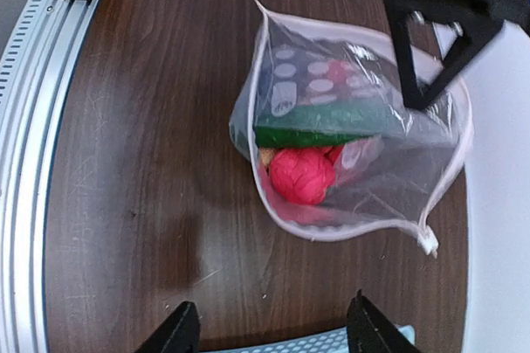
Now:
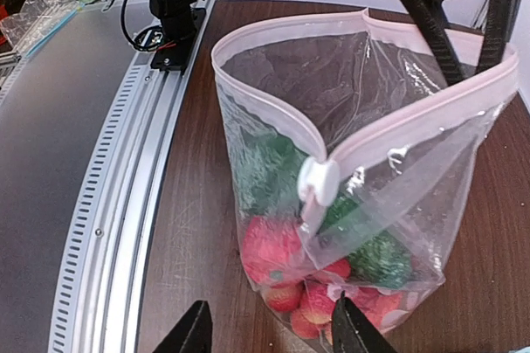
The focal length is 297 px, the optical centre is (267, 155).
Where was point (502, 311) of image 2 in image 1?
[389, 285]
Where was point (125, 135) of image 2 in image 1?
[21, 78]
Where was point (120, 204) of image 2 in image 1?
[16, 159]
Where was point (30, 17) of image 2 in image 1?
out of view
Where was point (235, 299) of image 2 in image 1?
[131, 261]
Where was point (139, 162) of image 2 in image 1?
[34, 109]
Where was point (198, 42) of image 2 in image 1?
out of view
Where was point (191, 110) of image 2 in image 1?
[92, 49]
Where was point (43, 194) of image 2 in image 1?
out of view
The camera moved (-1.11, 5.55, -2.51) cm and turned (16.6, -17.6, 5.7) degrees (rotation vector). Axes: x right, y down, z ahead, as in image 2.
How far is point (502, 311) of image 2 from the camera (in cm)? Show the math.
Same point in image 1: (389, 285)
Lens distortion: too large to triangulate
Depth by eye ~ 27.8 cm
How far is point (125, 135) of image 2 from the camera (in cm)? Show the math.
Same point in image 1: (21, 78)
Lens distortion: too large to triangulate
Depth by eye ~ 42.0 cm
